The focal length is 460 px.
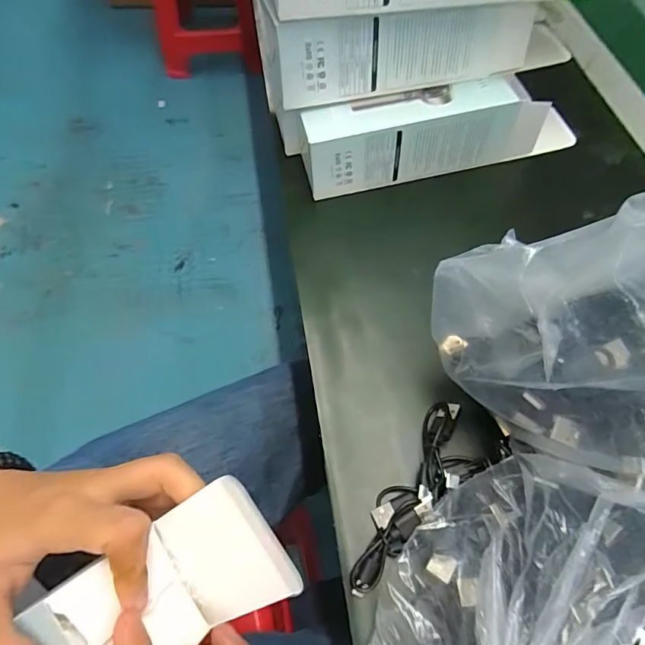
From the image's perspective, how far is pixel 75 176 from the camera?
1.47 metres

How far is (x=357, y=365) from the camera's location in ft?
1.03

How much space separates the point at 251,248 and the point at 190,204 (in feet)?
0.87

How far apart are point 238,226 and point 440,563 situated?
4.003 ft

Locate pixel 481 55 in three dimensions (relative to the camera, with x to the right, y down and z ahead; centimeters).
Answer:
(11.9, -19.9, 34.3)

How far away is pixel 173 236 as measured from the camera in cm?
132.9

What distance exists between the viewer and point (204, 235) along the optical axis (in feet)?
4.37

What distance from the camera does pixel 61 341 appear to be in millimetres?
1181

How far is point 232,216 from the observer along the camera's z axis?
1361 mm

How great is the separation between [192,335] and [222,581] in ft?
3.32

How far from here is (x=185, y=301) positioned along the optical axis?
1237 mm

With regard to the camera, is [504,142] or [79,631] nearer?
[79,631]

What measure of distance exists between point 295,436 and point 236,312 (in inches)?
28.45

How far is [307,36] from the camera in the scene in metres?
0.30

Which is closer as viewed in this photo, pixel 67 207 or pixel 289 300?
pixel 289 300

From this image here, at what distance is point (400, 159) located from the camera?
0.36m

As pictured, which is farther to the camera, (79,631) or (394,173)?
(394,173)

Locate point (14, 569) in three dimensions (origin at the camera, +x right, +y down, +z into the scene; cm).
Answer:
(-13.6, 10.9, 20.3)

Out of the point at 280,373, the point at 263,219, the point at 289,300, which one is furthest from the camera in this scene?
the point at 263,219

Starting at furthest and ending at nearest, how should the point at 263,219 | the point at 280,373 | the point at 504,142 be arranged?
the point at 263,219, the point at 280,373, the point at 504,142

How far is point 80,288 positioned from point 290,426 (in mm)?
984

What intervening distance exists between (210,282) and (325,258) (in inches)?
37.76

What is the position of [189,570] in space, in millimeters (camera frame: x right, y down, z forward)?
(-64, 120, 222)
